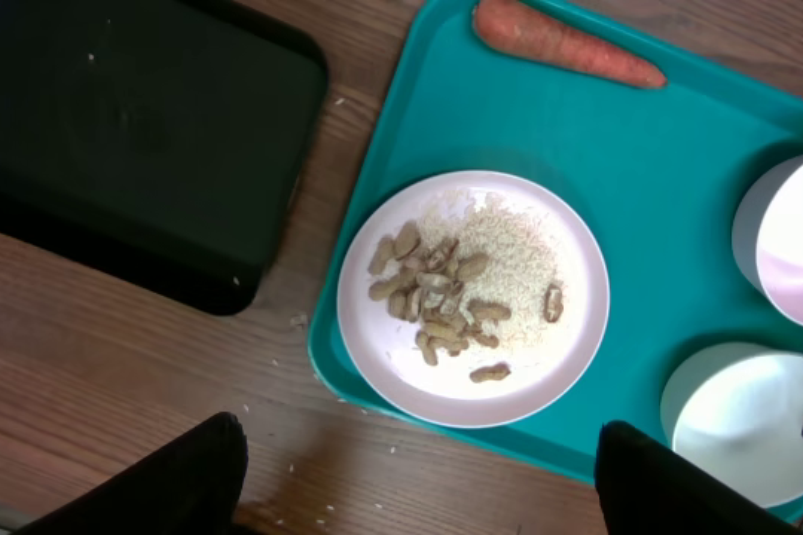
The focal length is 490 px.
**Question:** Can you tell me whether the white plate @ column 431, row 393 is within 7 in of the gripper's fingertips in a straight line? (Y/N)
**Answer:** N

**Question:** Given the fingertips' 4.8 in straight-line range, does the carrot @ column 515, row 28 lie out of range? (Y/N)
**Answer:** Y

